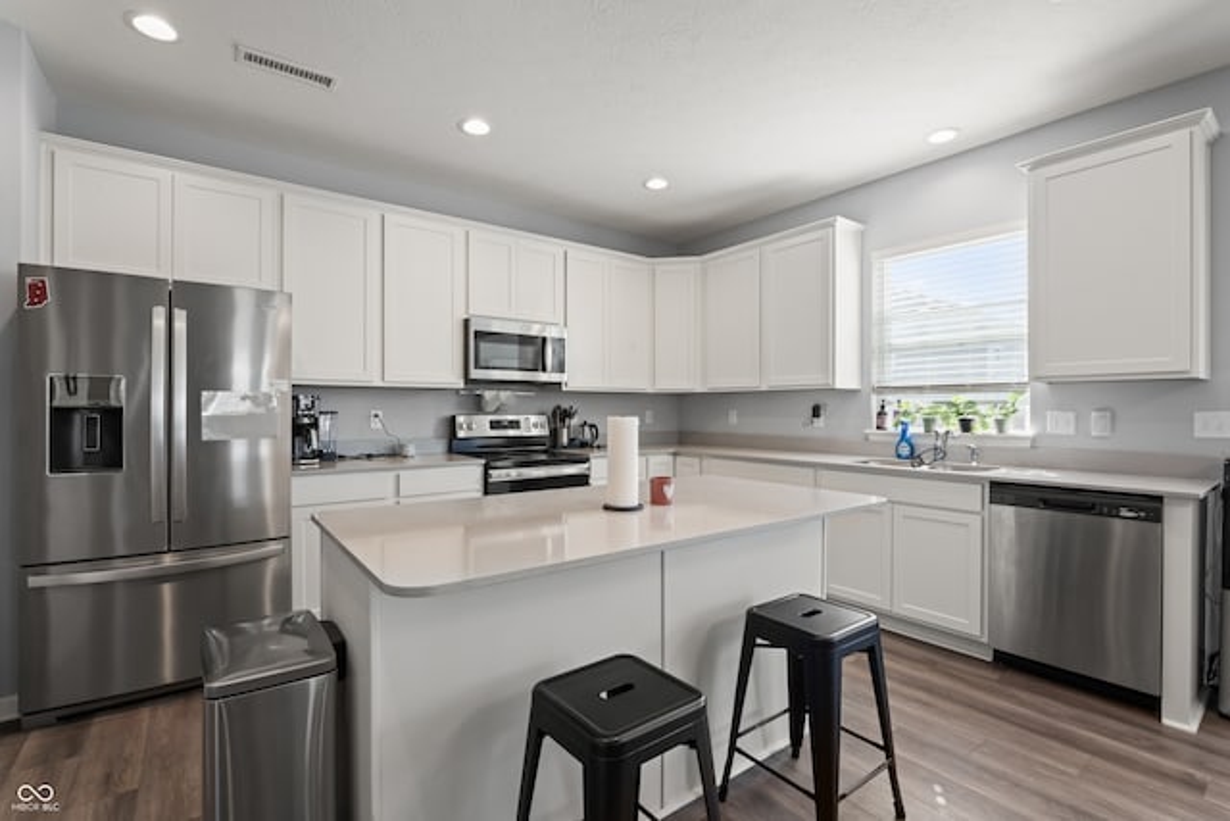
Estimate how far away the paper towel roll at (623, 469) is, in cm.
200.8
